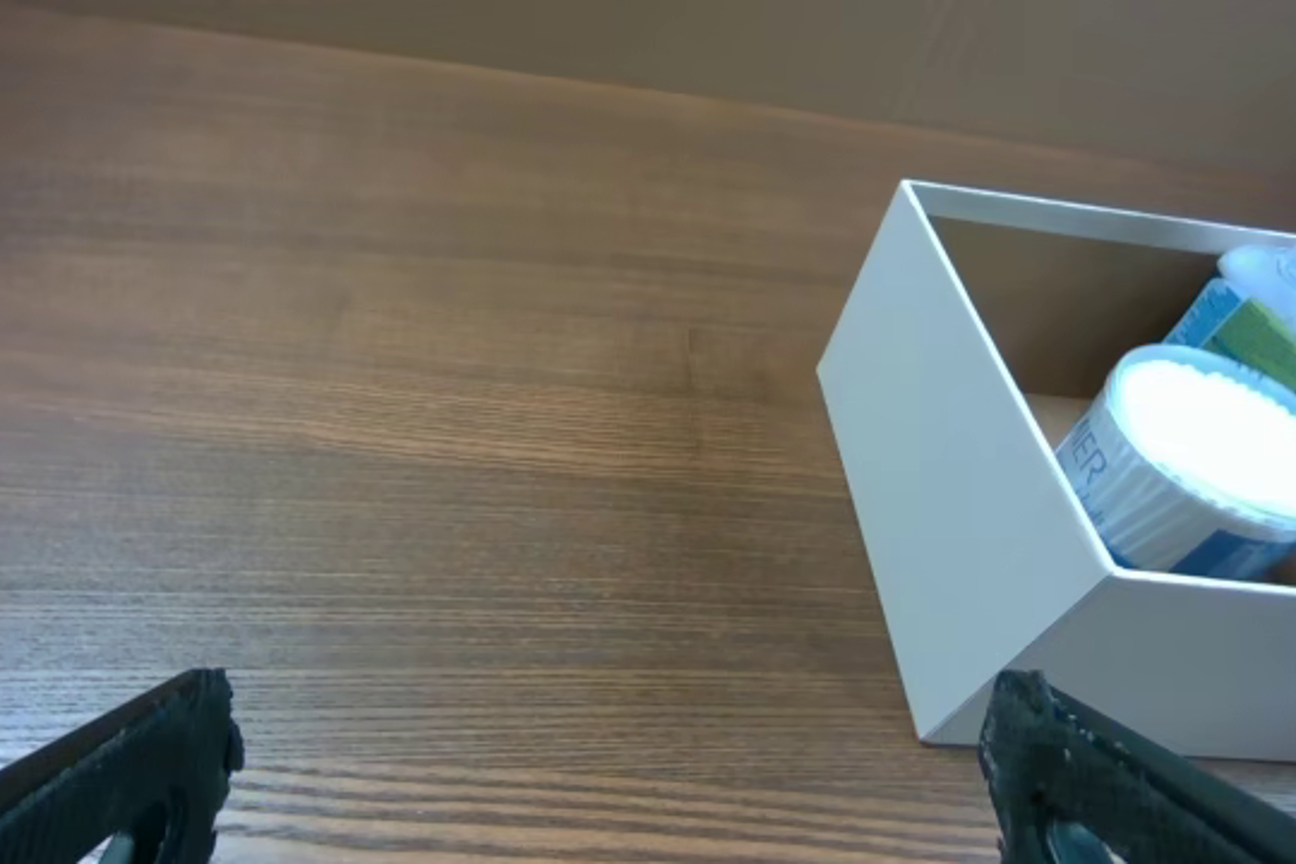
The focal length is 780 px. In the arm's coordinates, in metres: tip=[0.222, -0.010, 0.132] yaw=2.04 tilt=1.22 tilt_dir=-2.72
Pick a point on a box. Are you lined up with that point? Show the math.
Box: at (1021, 286)
Going straight down, the gripper lands: below the image
Gap right in the image ≈ 0.191 m
Gap up in the image ≈ 0.241 m
Image right, in the arm's axes = (cos(yaw), sin(yaw)) = (cos(2.04), sin(2.04)) = (-0.452, 0.892)
Image up, in the arm's axes = (-sin(yaw), cos(yaw)) = (-0.892, -0.452)
Move = gap right × image right + gap up × image up = 0.191 × (-0.452, 0.892) + 0.241 × (-0.892, -0.452) = (-0.301, 0.061) m
Goal = tip + move = (0.222, -0.010) + (-0.301, 0.061) = (-0.079, 0.051) m
Length of the move = √((-0.301)² + 0.061²) = 0.307 m
Lined up (within 0.02 m)? 0.307 ≥ 0.02, so no
